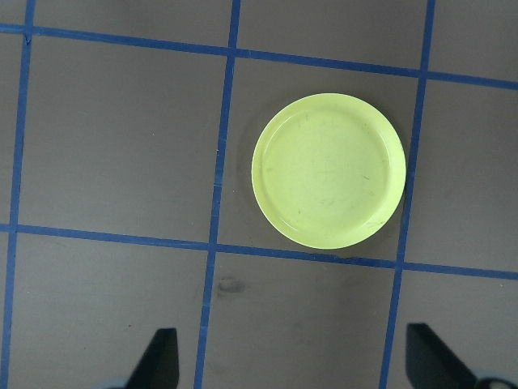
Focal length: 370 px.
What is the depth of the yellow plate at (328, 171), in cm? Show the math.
Actual span ≈ 18.6 cm
Edge pixels: (328, 93), (328, 249)
Span in pixels = 249 − 93 = 156 px
Depth = focal length × actual span ÷ span in pixels = 370 × 18.6 ÷ 156 = 44.1 cm
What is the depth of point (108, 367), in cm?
47.4
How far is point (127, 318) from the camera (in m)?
0.470
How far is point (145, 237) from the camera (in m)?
0.463
